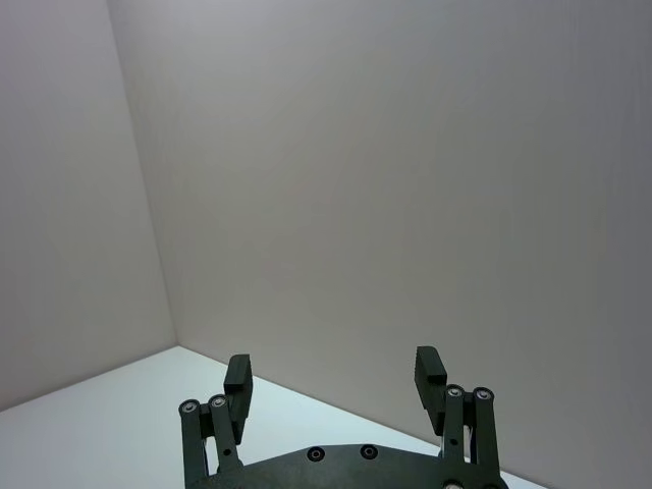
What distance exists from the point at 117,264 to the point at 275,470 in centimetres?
82.7

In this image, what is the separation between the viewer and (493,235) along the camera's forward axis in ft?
1.136

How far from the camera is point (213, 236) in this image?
0.686 m

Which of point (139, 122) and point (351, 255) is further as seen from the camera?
point (139, 122)

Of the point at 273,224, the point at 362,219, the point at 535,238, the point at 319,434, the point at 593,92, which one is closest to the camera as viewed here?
the point at 593,92

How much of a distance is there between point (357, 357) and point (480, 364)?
0.529ft

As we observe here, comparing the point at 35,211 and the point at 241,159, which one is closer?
the point at 241,159

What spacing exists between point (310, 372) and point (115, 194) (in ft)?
1.777

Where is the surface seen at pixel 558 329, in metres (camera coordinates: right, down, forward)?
(0.190, 0.069, 0.323)

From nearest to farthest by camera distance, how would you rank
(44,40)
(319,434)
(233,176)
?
(319,434), (233,176), (44,40)

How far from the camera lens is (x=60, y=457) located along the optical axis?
527 mm

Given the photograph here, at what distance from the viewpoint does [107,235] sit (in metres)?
0.795

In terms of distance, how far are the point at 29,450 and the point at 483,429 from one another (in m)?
0.678

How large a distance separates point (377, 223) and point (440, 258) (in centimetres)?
7.9

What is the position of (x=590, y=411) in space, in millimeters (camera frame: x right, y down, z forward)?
(214, 134, 319)

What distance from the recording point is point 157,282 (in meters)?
0.874

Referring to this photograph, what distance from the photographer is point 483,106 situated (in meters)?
0.329

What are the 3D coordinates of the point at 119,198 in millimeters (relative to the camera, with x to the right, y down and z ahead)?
(-414, -95, 808)

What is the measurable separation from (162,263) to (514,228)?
2.436 feet

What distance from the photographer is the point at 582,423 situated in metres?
0.325

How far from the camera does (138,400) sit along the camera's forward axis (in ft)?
2.128

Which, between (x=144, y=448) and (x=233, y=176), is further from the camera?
(x=233, y=176)

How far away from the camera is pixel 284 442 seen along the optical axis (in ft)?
1.582
